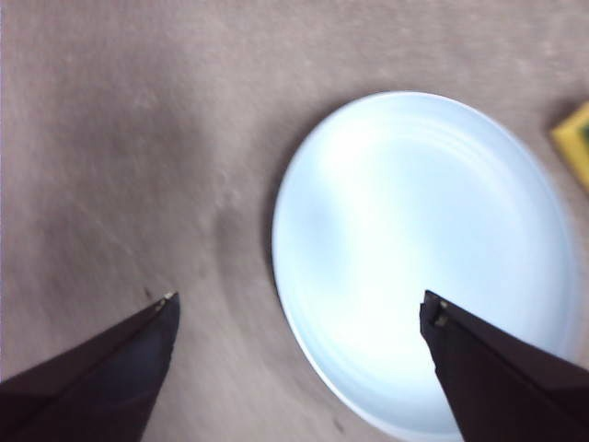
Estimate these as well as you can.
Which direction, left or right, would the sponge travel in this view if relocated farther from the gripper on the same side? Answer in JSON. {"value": "right"}
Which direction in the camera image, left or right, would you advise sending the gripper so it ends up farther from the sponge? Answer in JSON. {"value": "left"}
